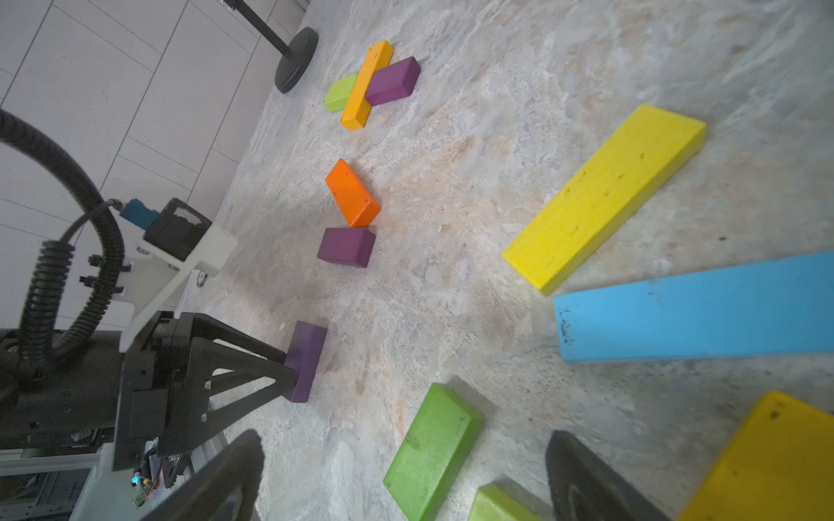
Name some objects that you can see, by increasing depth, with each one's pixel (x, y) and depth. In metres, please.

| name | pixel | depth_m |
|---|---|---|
| yellow wooden block | [653, 143] | 0.131 |
| green wooden block | [445, 428] | 0.154 |
| orange wooden block | [359, 207] | 0.262 |
| yellow wooden block | [355, 115] | 0.320 |
| green wooden block | [337, 96] | 0.364 |
| black round stand base | [292, 66] | 0.531 |

